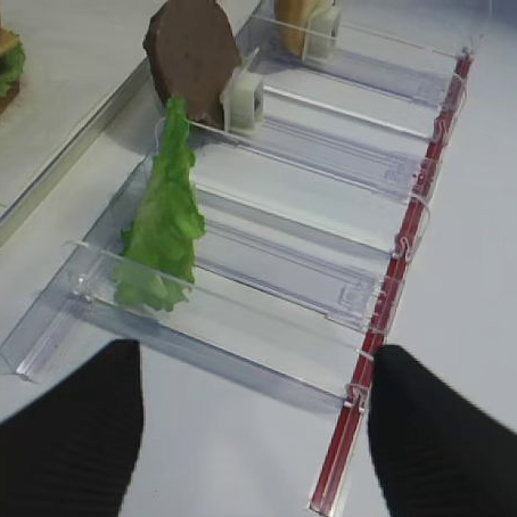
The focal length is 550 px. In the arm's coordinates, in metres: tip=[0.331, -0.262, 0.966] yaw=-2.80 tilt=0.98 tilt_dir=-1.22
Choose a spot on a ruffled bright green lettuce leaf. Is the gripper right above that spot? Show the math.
Ruffled bright green lettuce leaf: at (167, 224)
Going straight down, the gripper lands at: (263, 512)
Offset right in the picture ~ -0.046 m
Offset up in the picture ~ 0.118 m
Picture right, in the arm's axes = (cos(yaw), sin(yaw)) = (cos(-2.80), sin(-2.80)) = (-0.942, -0.335)
Picture up, in the arm's axes = (-sin(yaw), cos(yaw)) = (0.335, -0.942)
Move = offset right * picture right + offset up * picture up = -0.046 * (-0.942, -0.335) + 0.118 * (0.335, -0.942) = (0.083, -0.096) m
Goal = tip + move = (0.331, -0.262) + (0.083, -0.096) = (0.414, -0.358) m
Length of the move = sqrt(0.083**2 + (-0.096)**2) = 0.127 m
Lined up (within 0.02 m)? 0.127 >= 0.02, so no
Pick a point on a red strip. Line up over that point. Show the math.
Red strip: at (327, 489)
Going straight down, the gripper lands at: (263, 512)
Offset right in the picture ~ 0.031 m
Offset up in the picture ~ 0.010 m
Picture right, in the arm's axes = (cos(yaw), sin(yaw)) = (cos(-2.80), sin(-2.80)) = (-0.942, -0.335)
Picture up, in the arm's axes = (-sin(yaw), cos(yaw)) = (0.335, -0.942)
Move = offset right * picture right + offset up * picture up = 0.031 * (-0.942, -0.335) + 0.010 * (0.335, -0.942) = (-0.026, -0.020) m
Goal = tip + move = (0.331, -0.262) + (-0.026, -0.020) = (0.305, -0.282) m
Length of the move = sqrt((-0.026)**2 + (-0.020)**2) = 0.033 m
Lined up before moving (within 0.02 m)? 0.033 >= 0.02, so no
